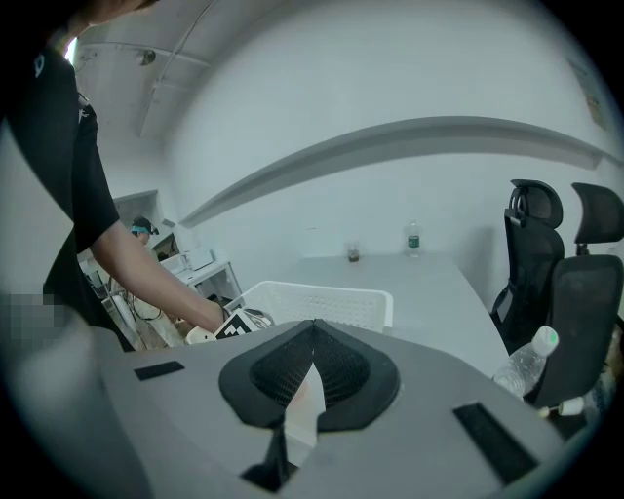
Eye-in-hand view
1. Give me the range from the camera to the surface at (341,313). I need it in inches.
The estimated depth of the surface at (341,313) from the camera is 12.6 in.
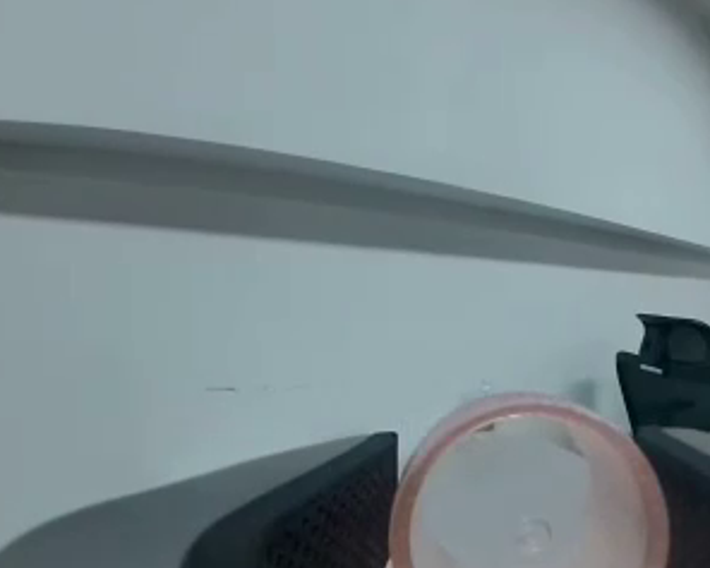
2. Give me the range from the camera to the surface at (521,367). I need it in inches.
The estimated depth of the surface at (521,367) from the camera is 41.3 in.
